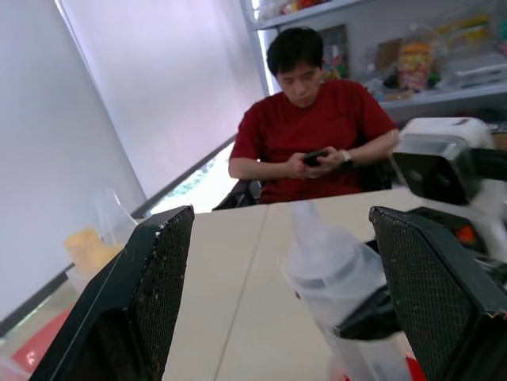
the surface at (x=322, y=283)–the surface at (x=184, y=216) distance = 8 centimeters
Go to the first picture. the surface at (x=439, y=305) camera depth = 7 centimeters
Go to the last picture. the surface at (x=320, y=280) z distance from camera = 14 centimeters
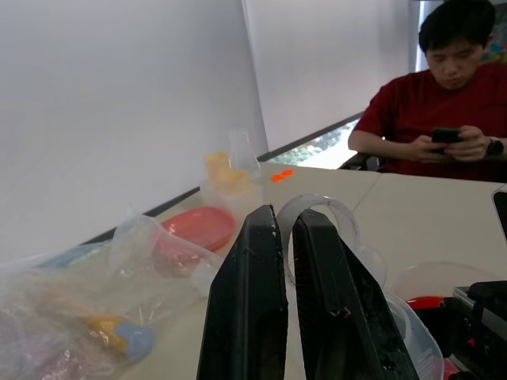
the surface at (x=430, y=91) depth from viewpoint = 105 centimeters
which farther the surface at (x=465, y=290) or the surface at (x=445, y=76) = the surface at (x=445, y=76)
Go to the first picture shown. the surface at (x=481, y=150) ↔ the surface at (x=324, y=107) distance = 100 centimeters
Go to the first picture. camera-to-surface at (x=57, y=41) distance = 79 centimeters
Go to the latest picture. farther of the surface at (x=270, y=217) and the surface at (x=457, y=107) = the surface at (x=457, y=107)
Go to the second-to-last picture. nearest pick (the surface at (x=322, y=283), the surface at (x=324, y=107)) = the surface at (x=322, y=283)
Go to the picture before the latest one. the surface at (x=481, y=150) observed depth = 16 centimeters
